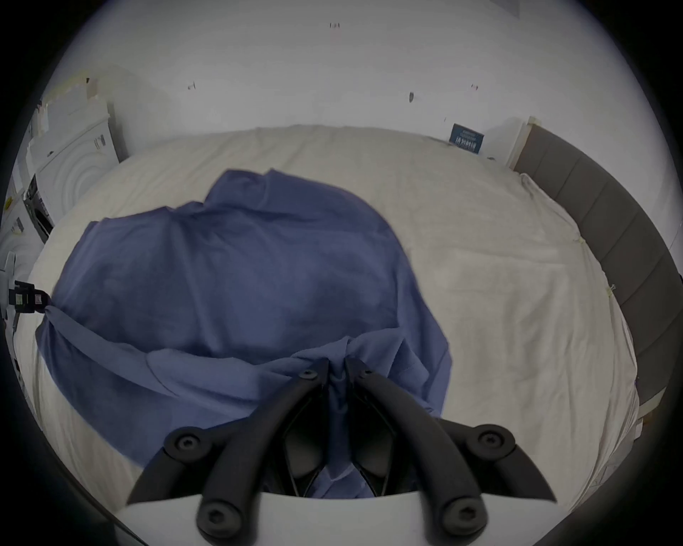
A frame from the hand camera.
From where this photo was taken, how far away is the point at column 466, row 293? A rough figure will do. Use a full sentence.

The depth of the point at column 466, row 293 is 20 cm.

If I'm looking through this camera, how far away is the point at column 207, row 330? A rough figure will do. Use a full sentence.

The scene depth at the point at column 207, row 330 is 14 cm.

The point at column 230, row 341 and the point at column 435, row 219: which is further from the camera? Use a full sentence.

Between the point at column 230, row 341 and the point at column 435, row 219, the object deeper in the scene is the point at column 435, row 219.

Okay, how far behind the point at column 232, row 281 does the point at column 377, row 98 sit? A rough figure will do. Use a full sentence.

In this image, the point at column 377, row 98 is behind the point at column 232, row 281 by roughly 44 cm.

